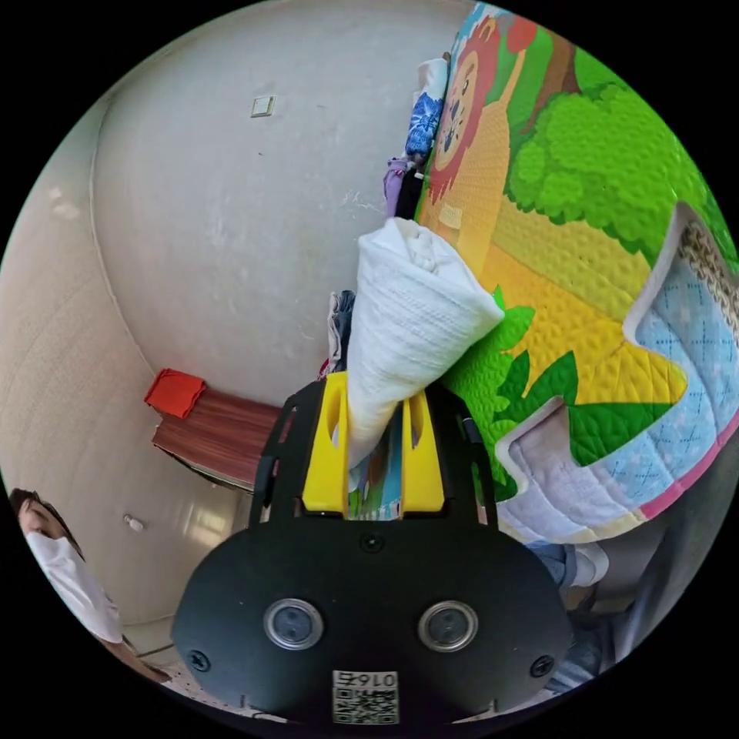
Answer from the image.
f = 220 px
<question>Distance from camera to the spot at pixel [486, 229]: does it exceed 0.1 meters? Return a boolean.</question>
<answer>true</answer>
<question>the depth at the spot at pixel [217, 303]?</question>
<answer>Maybe 1.41 meters.</answer>
<question>How far into the scene is the spot at pixel [181, 326], counting from the camera?</question>
<answer>Looks like 1.58 meters.</answer>
